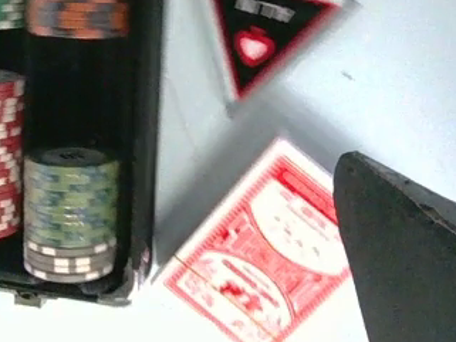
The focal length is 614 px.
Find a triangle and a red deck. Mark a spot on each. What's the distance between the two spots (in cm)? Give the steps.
Triangle: at (259, 25), depth ≈ 25.2 cm
Red deck: at (264, 243), depth ≈ 25.6 cm
Gap across the image ≈ 9.1 cm
Depth gap = 25.6 - 25.2 = 0.4 cm
Total distance = √(gap across the image² + depth gap²) = √(9.1² + 0.4²) = 9.1 cm
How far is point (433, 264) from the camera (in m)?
0.096
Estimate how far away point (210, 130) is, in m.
0.271
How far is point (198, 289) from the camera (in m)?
0.267
